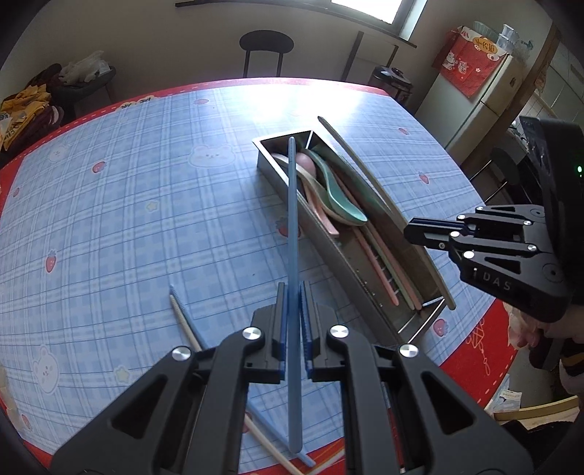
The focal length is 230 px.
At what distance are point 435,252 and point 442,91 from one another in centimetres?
177.1

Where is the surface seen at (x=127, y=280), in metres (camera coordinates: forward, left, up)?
(0.183, 0.170, -0.046)

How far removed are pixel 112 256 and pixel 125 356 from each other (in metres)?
0.11

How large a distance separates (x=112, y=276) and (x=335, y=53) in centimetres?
151.3

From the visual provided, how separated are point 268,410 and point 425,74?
2.24m

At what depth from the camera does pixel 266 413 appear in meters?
0.15

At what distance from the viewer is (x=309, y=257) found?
24.0cm

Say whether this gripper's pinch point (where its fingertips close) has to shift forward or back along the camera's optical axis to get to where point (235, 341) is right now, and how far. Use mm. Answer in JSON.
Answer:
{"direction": "back", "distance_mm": 61}

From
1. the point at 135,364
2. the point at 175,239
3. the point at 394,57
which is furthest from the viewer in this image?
the point at 394,57

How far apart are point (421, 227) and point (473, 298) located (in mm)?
233

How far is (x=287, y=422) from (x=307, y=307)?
0.492ft

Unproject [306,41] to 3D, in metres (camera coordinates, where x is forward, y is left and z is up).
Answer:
(0.913, -0.079, 1.086)

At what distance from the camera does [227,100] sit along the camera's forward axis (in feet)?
1.20

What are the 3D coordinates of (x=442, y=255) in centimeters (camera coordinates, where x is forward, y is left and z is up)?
(28.4, -22.7, -3.1)

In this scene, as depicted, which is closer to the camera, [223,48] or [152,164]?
[152,164]

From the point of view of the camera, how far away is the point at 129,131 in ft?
0.93

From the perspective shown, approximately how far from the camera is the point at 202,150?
0.29m

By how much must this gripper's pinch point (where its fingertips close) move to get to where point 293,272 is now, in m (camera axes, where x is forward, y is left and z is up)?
(0.002, -0.001, 0.013)

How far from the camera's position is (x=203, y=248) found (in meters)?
0.22

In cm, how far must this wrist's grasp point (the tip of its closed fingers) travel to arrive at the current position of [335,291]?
10.9

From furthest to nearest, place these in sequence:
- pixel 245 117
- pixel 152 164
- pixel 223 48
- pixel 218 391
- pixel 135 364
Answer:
pixel 223 48 > pixel 245 117 > pixel 152 164 > pixel 135 364 > pixel 218 391

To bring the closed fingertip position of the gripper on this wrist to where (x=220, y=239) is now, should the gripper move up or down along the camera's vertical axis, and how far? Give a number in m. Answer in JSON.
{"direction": "up", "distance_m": 0.030}

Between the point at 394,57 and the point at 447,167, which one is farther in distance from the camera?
the point at 394,57

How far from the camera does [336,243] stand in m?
0.20

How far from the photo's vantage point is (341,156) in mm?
273

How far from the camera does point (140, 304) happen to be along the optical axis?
6.94 inches

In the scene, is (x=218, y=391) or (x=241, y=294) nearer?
(x=218, y=391)
